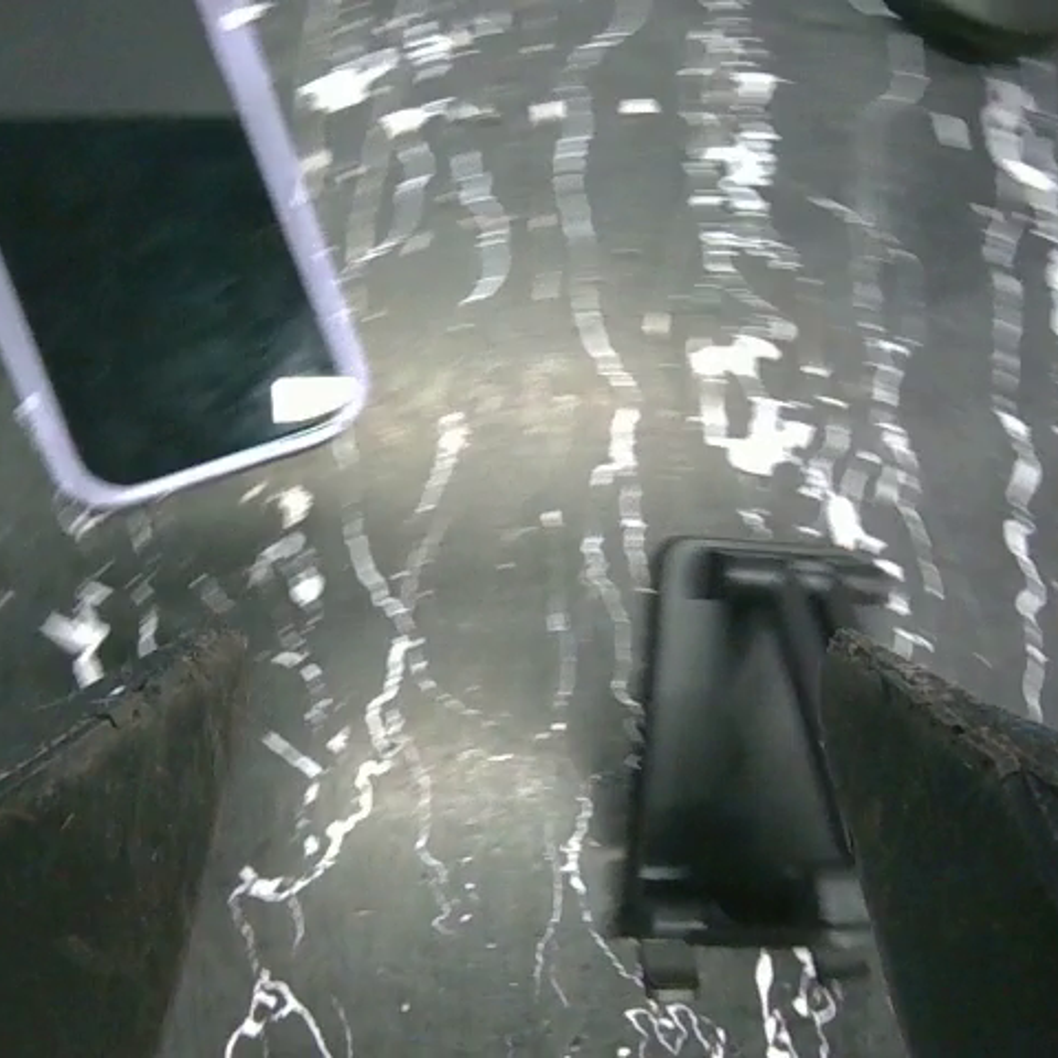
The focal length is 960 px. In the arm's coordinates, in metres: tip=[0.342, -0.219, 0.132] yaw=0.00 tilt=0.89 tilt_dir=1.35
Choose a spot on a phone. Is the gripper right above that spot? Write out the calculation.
Phone: at (91, 115)
Going straight down, the gripper lands at: (426, 596)
Error right in the picture ~ -0.083 m
Error up in the picture ~ 0.118 m
Picture right, in the arm's axes = (cos(yaw), sin(yaw)) = (cos(0.00), sin(0.00)) = (1.000, 0.000)
Picture up, in the arm's axes = (-sin(yaw), cos(yaw)) = (0.000, 1.000)
Move = error right * picture right + error up * picture up = -0.083 * (1.000, 0.000) + 0.118 * (0.000, 1.000) = (-0.083, 0.118) m
Goal = tip + move = (0.342, -0.219) + (-0.083, 0.118) = (0.259, -0.101) m
Distance to move = sqrt((-0.083)**2 + 0.118**2) = 0.144 m
Lined up (within 0.02 m)? 0.144 >= 0.02, so no
